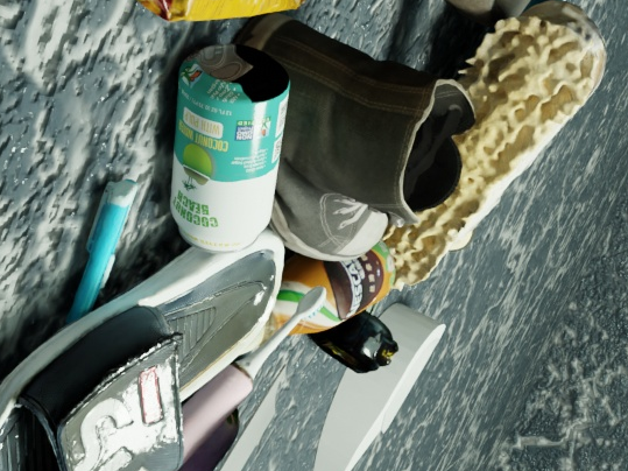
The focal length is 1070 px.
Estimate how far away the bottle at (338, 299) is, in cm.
75.9
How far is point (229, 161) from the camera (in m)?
0.526
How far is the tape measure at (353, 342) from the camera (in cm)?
89.2
